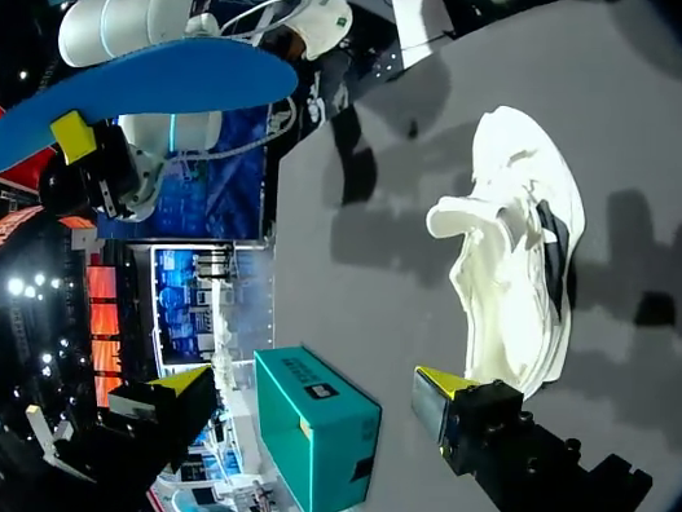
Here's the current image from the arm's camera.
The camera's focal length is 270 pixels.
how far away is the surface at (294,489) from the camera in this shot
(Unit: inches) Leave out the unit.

18.6

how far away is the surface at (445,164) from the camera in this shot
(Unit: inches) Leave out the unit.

13.6

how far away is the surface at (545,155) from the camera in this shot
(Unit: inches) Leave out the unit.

7.3

